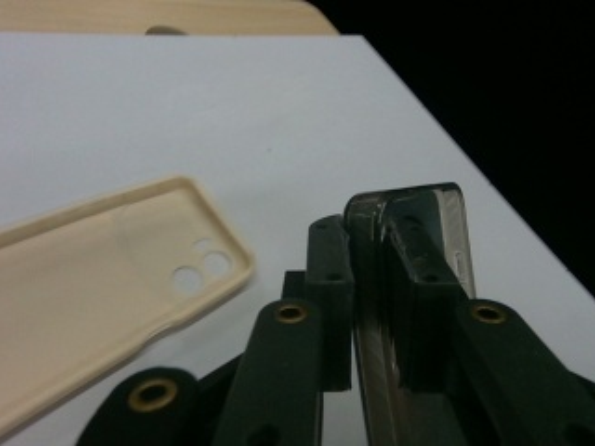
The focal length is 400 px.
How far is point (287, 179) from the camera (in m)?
0.31
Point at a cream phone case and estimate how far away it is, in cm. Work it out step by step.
Position in the image: (77, 287)
Edge pixels: (17, 226), (106, 370)
Span in pixels = √((106 − 17)² + (370 − 226)²) = 169 px
Actual span ≈ 8.3 cm
Depth = focal length × actual span ÷ span in pixels = 400 × 8.3 ÷ 169 = 19.6 cm
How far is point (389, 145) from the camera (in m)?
0.40
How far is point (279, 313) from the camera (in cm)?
7.3
